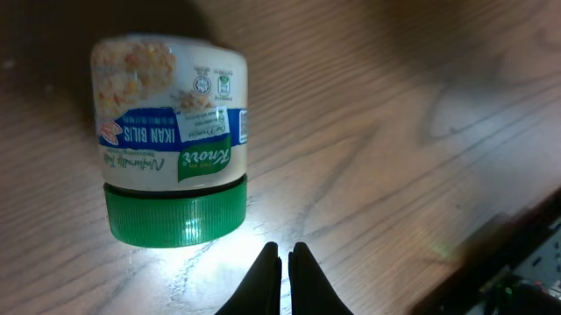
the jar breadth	6.0 cm.
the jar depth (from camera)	10.5 cm.
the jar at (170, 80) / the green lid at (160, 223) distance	5.7 cm.
